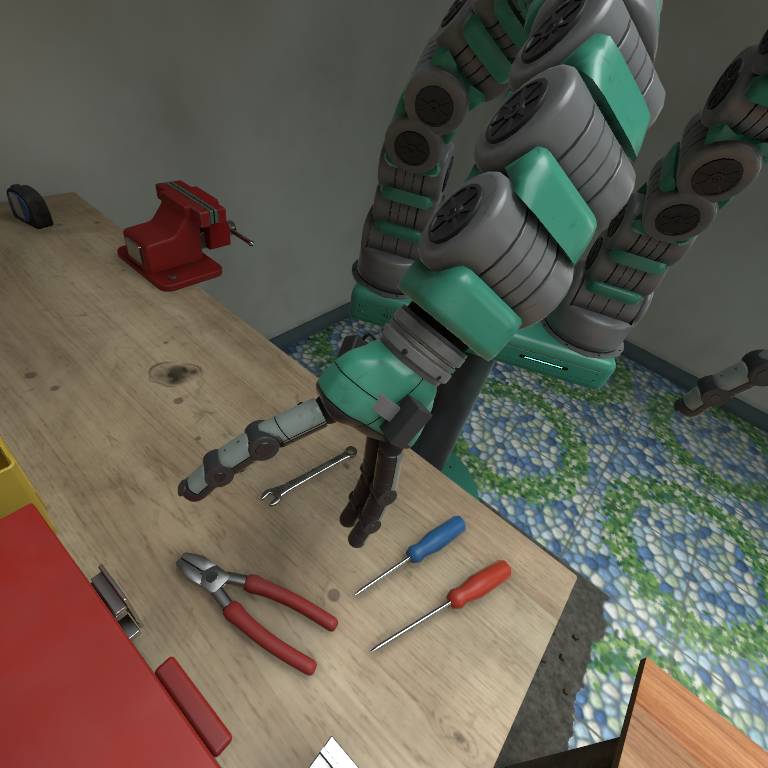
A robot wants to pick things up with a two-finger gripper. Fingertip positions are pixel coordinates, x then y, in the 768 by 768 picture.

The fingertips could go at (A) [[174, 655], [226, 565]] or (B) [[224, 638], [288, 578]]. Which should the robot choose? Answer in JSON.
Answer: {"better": "B", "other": "off_balance"}

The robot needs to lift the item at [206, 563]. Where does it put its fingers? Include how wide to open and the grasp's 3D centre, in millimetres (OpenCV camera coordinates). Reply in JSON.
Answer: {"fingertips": [[226, 640], [271, 573]], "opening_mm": 70, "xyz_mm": [-133, 220, 419]}

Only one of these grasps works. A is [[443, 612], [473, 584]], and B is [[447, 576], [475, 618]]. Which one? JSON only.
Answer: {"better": "B", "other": "too_narrow"}

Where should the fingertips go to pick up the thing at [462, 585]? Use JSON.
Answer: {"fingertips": [[445, 581], [464, 621]]}

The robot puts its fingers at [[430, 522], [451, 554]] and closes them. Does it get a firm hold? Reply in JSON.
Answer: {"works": true}

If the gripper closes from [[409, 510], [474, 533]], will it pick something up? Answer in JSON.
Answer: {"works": false, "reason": "off_balance"}

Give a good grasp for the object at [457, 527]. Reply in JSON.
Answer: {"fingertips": [[400, 544], [422, 574]]}

